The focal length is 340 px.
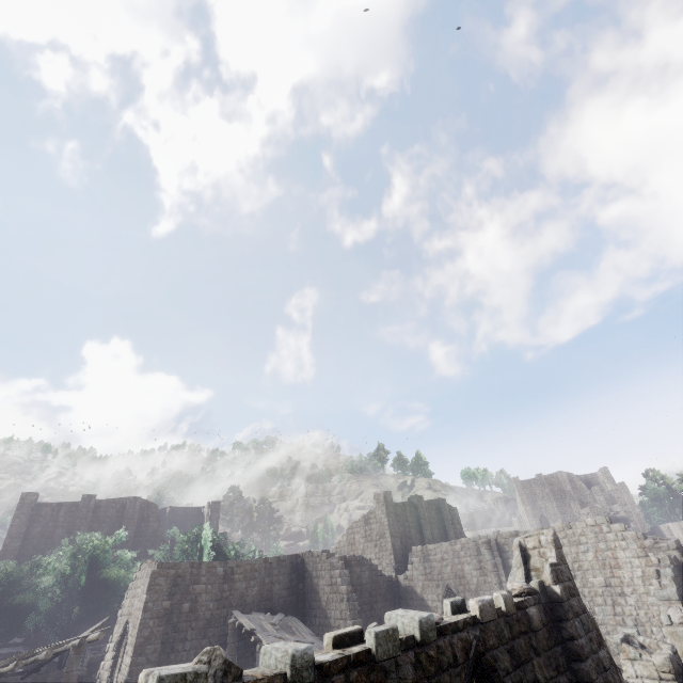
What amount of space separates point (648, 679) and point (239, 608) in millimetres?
19999

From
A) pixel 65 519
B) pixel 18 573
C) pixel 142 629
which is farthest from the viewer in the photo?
pixel 65 519

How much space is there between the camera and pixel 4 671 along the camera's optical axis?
12922mm

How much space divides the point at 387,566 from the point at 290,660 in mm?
30651

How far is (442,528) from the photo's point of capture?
3691 cm

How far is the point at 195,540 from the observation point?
3316 centimetres

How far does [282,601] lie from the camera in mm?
22922

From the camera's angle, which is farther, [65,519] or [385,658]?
[65,519]

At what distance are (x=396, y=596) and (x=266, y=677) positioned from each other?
30366 millimetres

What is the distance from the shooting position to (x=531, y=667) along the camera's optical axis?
7086 mm

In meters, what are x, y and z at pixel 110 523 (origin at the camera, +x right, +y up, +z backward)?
(-24.65, -19.41, -36.44)

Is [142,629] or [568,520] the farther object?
[568,520]

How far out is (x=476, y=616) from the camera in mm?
6707

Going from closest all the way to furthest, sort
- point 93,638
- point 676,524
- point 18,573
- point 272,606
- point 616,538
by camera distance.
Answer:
1. point 93,638
2. point 616,538
3. point 272,606
4. point 18,573
5. point 676,524

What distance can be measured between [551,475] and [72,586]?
83971 millimetres

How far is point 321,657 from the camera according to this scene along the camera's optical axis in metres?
4.75

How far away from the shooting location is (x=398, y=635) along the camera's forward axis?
5297 millimetres

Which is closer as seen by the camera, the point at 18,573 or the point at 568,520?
the point at 18,573

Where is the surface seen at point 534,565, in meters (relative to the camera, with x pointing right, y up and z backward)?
(5.57, -6.47, -9.88)

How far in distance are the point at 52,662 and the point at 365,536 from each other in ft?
92.2

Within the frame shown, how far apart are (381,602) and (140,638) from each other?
1792 cm

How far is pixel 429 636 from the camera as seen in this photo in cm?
563

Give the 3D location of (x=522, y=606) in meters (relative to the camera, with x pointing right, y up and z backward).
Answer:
(4.13, -6.05, -7.79)
